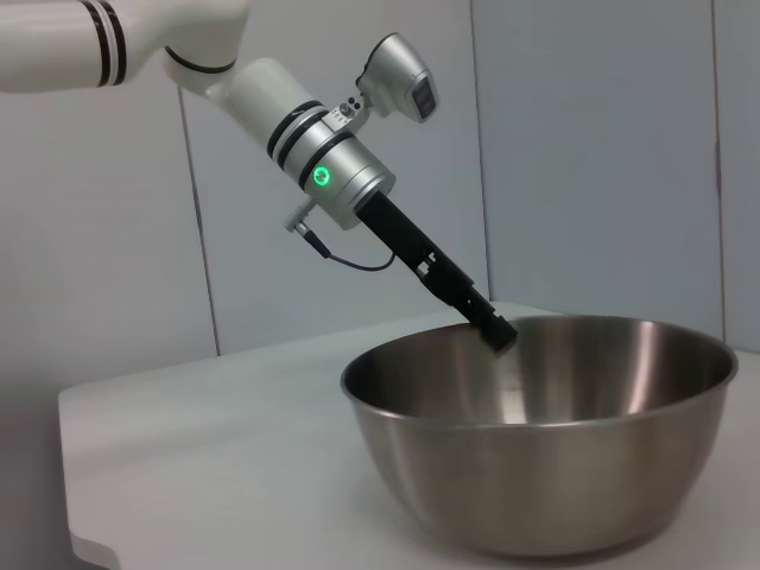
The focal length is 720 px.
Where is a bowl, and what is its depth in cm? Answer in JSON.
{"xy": [563, 445], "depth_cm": 33.3}
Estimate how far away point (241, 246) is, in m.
0.894
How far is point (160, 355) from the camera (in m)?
0.868
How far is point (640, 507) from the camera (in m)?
0.357
